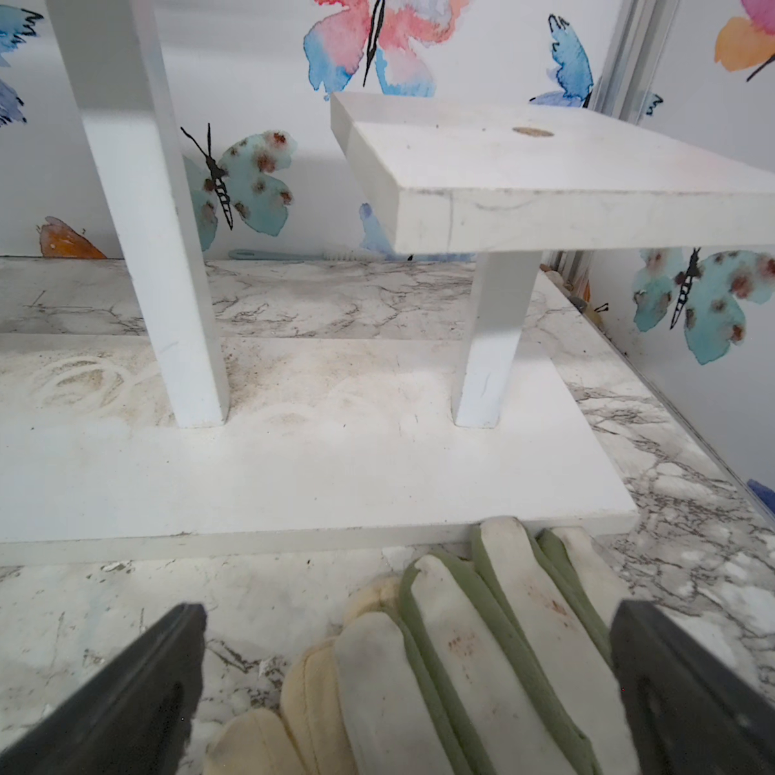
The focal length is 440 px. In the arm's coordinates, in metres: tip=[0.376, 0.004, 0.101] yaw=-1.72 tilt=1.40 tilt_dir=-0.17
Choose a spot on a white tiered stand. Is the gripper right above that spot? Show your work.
White tiered stand: pixel (179, 470)
Spot straight below the gripper: (380, 754)
Error right in the image ~ -0.106 m
Error up in the image ~ 0.107 m
Image right, in the arm's axes = (cos(yaw), sin(yaw)) = (cos(-1.72), sin(-1.72)) = (-0.149, -0.989)
Image up, in the arm's axes = (-sin(yaw), cos(yaw)) = (0.989, -0.149)
Move = error right * image right + error up * image up = -0.106 * (-0.149, -0.989) + 0.107 * (0.989, -0.149) = (0.122, 0.089) m
Goal = tip + move = (0.376, 0.004) + (0.122, 0.089) = (0.498, 0.093) m
Length of the move = sqrt(0.122**2 + 0.089**2) = 0.151 m
Lined up (within 0.02 m)? 0.151 >= 0.02, so no
